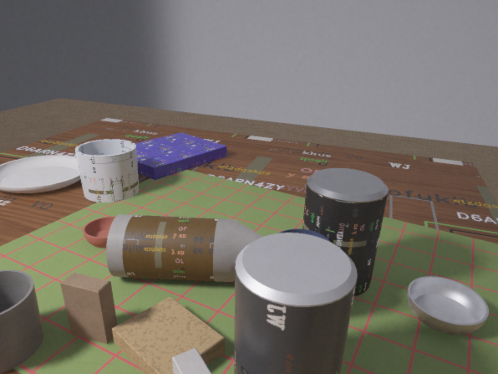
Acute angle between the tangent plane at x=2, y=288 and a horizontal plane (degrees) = 87
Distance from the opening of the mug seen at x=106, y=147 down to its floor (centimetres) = 6
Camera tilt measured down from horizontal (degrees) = 23
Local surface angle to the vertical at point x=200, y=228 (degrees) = 71
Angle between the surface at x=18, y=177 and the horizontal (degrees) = 0
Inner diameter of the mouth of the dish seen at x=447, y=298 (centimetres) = 6
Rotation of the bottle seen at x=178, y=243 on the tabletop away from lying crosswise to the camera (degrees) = 3
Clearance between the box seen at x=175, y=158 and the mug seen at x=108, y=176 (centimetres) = 1
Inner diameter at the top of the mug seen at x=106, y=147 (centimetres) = 7
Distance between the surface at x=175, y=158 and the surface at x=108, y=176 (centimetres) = 15
